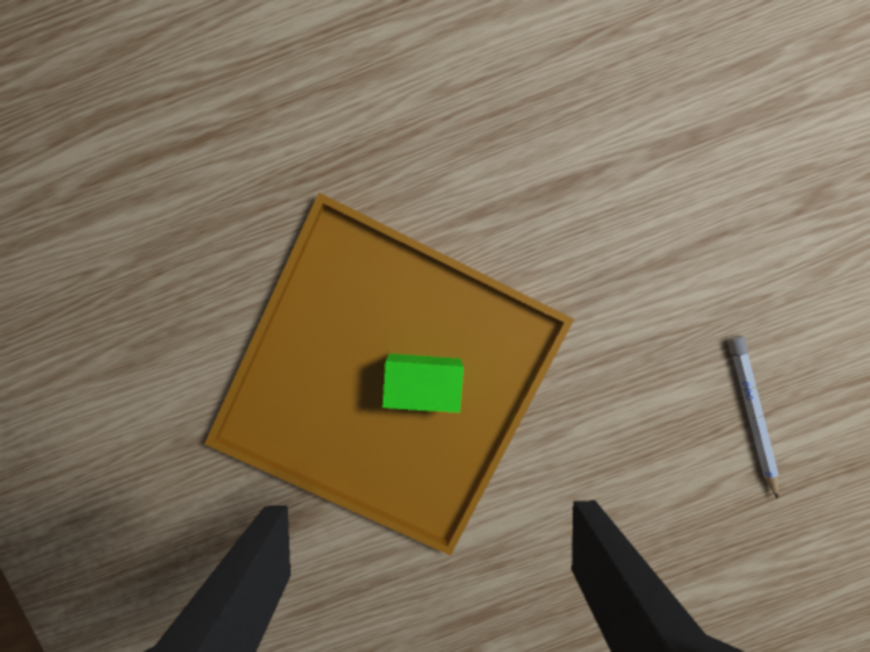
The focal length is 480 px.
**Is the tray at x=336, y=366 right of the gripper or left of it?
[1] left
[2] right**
[1]

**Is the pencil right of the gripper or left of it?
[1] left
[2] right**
[2]

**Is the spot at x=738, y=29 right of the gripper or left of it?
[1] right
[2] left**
[1]

